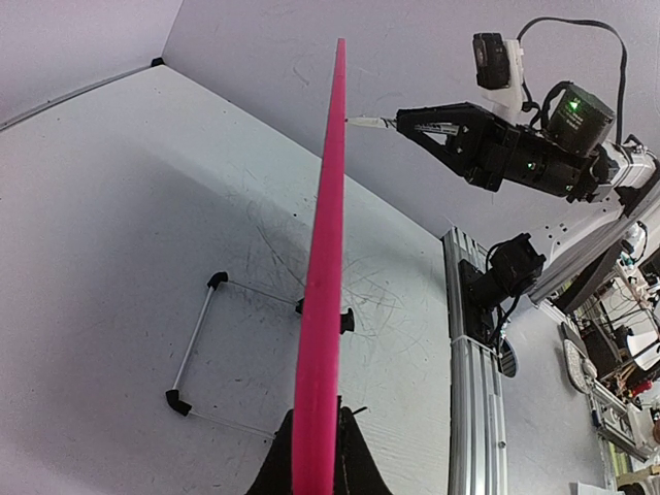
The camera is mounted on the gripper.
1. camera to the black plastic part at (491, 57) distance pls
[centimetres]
I'd estimate 26 cm.
